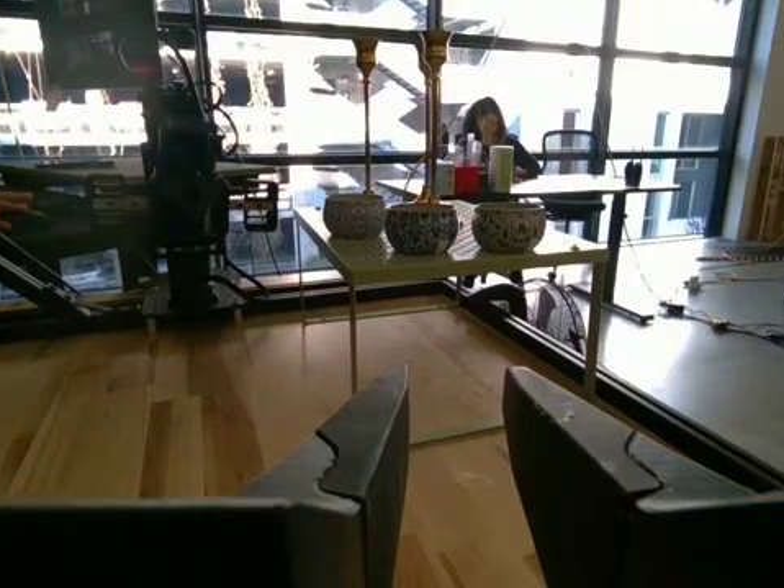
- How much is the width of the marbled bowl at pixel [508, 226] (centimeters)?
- About 4.0 centimeters across.
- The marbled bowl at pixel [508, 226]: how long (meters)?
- Looks like 0.060 meters.
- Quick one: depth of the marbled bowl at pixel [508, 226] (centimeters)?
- About 42.7 centimeters from the camera.
